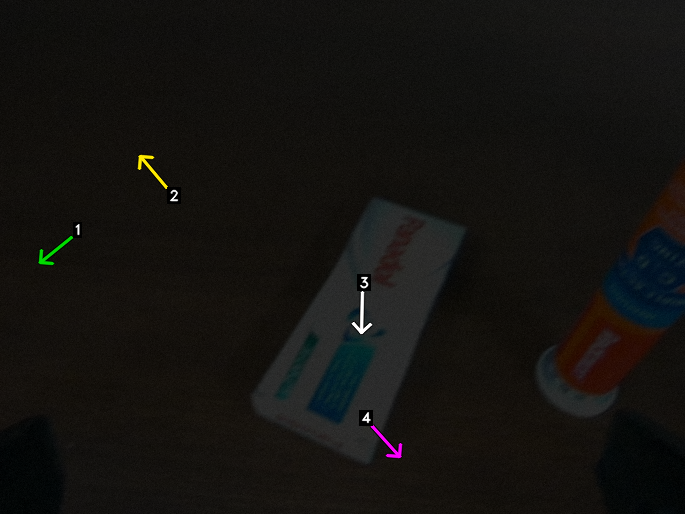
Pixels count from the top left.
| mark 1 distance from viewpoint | 28.7 cm |
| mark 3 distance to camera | 23.3 cm |
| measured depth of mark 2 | 34.5 cm |
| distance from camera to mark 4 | 23.0 cm |
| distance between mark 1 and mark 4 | 20.4 cm |
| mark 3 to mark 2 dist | 19.8 cm |
